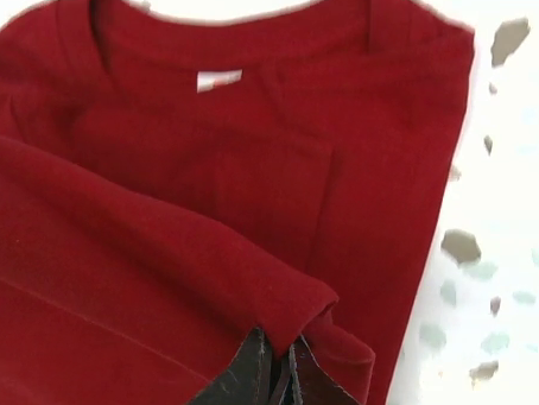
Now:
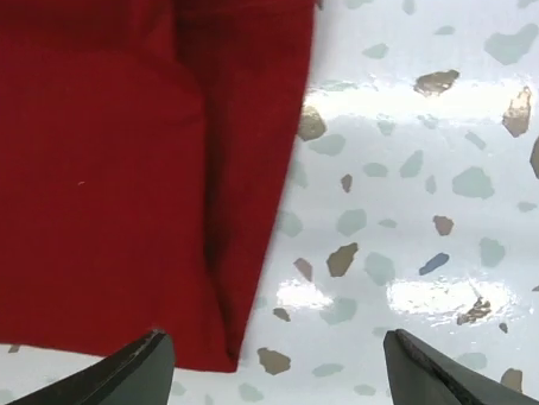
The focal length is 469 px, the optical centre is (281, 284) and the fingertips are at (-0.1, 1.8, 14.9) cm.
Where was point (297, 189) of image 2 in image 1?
[446, 307]
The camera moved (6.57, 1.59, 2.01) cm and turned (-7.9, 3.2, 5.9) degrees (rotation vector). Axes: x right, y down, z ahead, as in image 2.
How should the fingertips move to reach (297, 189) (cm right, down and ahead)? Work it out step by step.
In image 1: (446, 307)
Lens distortion: small
With the camera's turn undone = (446, 307) rotated by (7.9, -3.2, -5.9) degrees = (416, 227)
Shift in x = 416 − 297 = 119 px
Pixels from centre = 416 − 281 = 135 px
Depth = (focal length × move right − pixels from centre × move ahead) ÷ shift = (469 × 6.57 − 135 × 2.01) ÷ 119 = (3081.33 − 271.35) ÷ 119 = 2809.98 ÷ 119 = 23.6 cm
Right of the camera = (x − centre x) × depth ÷ focal length = (297 − 281) × 23.6 ÷ 469 = 0.8 cm
Down from the camera = (y − centre y) × depth ÷ focal length = (189 − 284) × 23.6 ÷ 469 = -4.8 cm
Offset = (right, down, depth) − fingertips = (0.8, -4.8, 23.6) − (-0.1, 1.8, 14.9) = (0.9, -6.6, 8.7) cm
If I closed now, would that point be between the fingertips? no
